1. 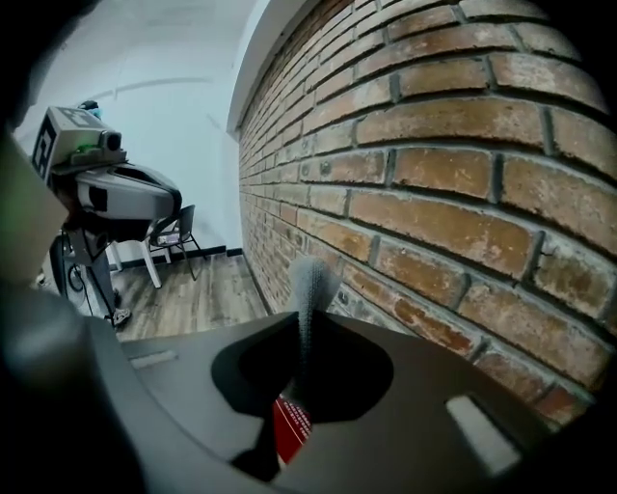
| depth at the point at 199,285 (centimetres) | 110 |
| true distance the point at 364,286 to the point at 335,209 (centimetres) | 14 |
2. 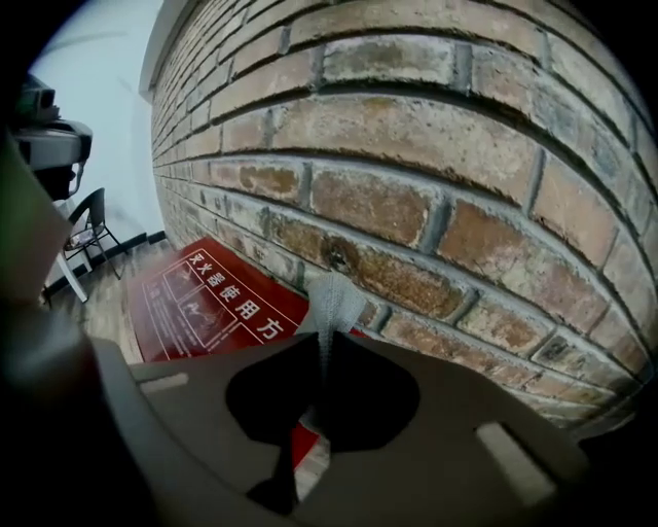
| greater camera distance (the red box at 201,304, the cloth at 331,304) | red box |
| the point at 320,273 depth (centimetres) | 18 |
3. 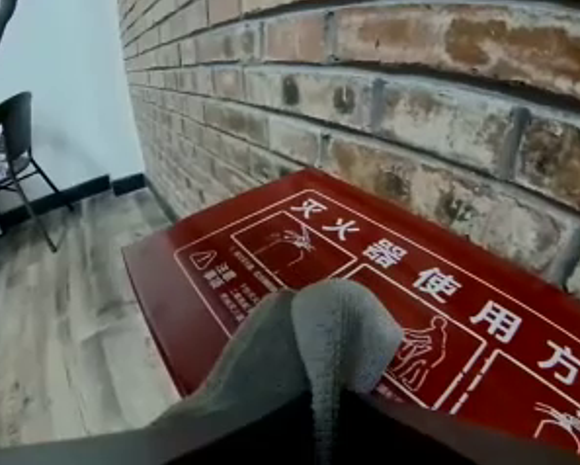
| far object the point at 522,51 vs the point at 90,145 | point at 90,145 |
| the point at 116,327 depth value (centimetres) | 82 |
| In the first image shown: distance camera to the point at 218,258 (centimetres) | 160 |
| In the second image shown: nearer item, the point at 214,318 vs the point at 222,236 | point at 214,318 |
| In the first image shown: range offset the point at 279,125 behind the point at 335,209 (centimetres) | 16 |
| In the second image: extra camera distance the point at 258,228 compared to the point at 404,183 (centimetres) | 11 |
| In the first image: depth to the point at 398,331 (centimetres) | 17 |
